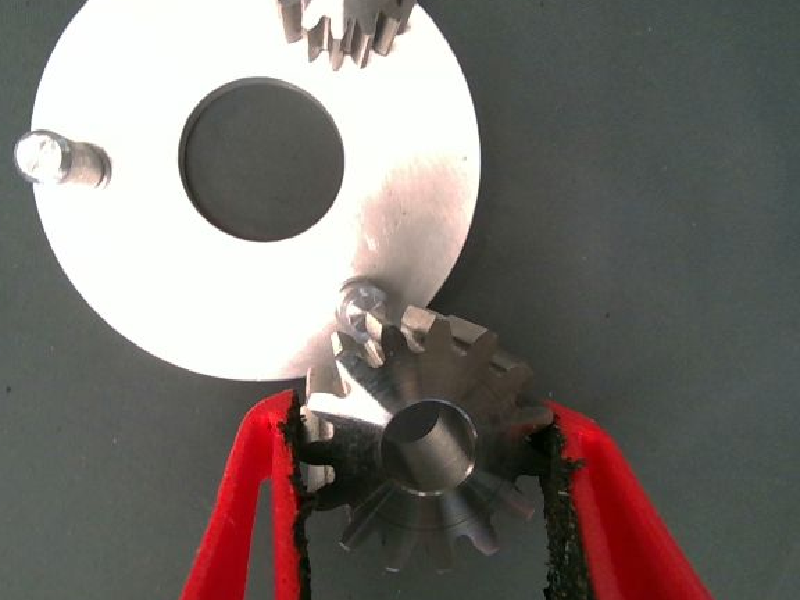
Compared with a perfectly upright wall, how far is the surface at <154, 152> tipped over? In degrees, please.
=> 88
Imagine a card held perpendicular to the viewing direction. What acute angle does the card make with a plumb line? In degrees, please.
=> 80
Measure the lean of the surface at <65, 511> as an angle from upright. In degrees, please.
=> 90
